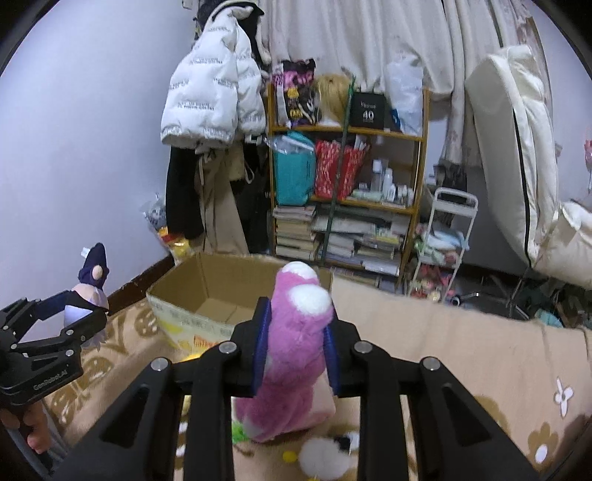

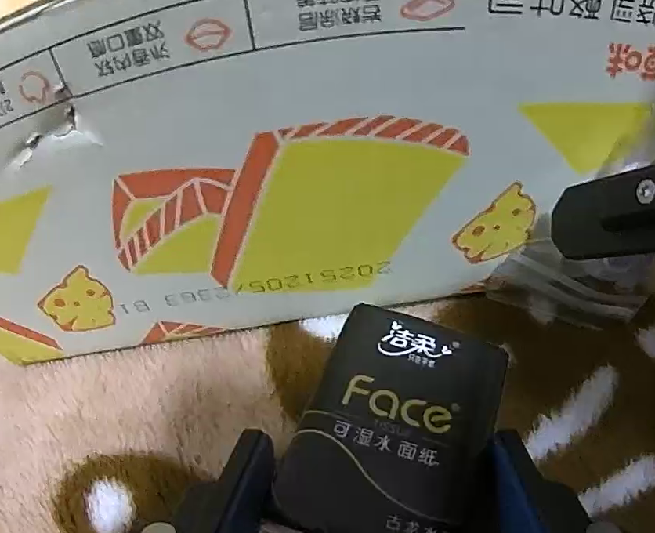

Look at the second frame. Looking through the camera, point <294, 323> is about 153mm away.
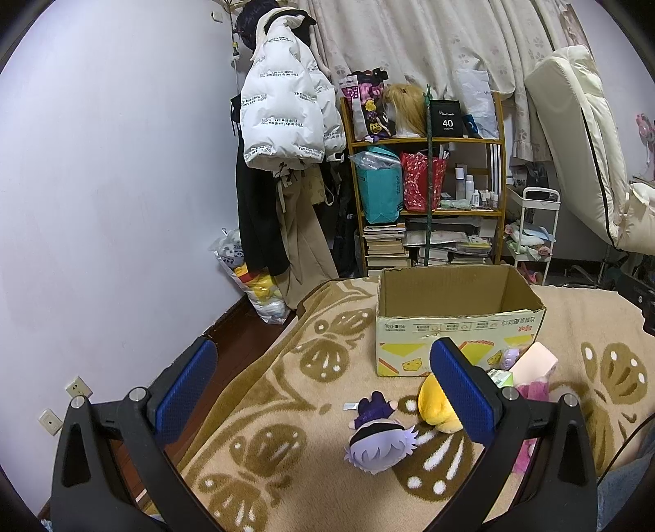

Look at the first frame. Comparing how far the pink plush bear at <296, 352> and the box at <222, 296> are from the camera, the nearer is the pink plush bear.
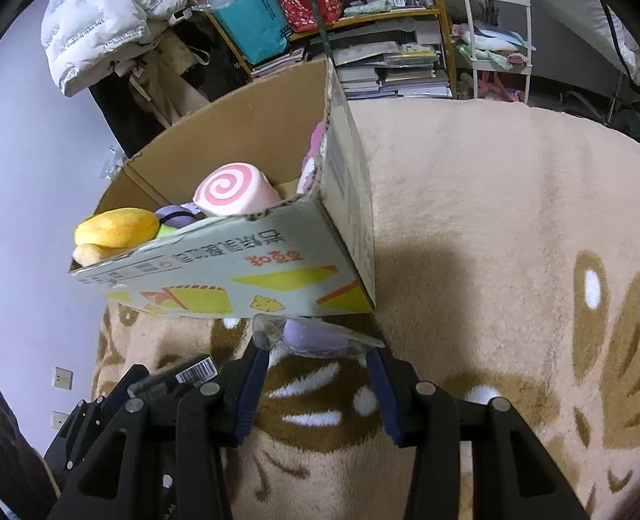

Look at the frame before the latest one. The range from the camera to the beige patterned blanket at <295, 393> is 360mm.
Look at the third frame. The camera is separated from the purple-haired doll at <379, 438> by 222mm.
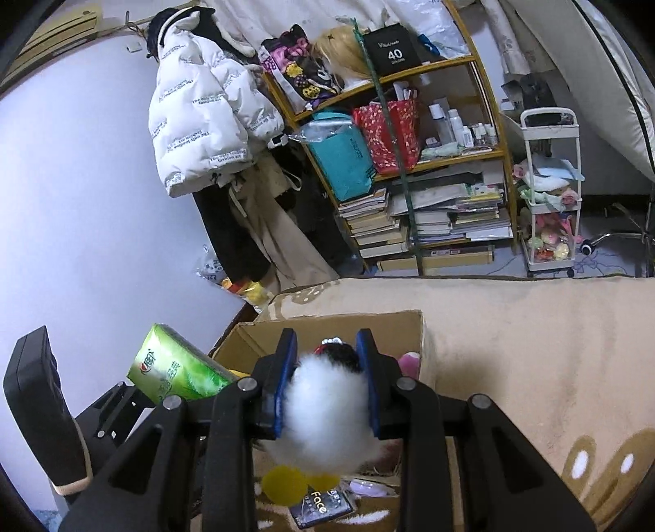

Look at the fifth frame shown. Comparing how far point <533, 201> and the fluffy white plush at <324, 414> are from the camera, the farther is point <533, 201>.
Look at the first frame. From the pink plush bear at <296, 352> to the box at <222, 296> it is 367mm.
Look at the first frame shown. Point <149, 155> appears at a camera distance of 961mm.
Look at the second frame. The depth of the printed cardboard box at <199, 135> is 100mm.
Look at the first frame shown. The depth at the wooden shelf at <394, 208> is 924mm.
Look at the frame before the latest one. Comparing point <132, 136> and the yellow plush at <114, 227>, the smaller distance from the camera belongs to the yellow plush at <114, 227>.
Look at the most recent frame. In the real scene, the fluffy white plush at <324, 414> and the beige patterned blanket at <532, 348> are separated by 280mm, point to point.
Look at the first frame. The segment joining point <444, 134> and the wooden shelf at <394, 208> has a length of 531mm.
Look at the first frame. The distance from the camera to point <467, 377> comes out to 247mm.
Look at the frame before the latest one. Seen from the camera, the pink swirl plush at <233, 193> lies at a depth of 190mm.
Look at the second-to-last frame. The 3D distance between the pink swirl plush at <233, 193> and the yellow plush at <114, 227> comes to 97mm.
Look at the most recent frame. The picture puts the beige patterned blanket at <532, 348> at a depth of 212mm.
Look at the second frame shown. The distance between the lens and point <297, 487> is 95mm.
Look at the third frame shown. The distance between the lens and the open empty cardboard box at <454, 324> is 277mm.
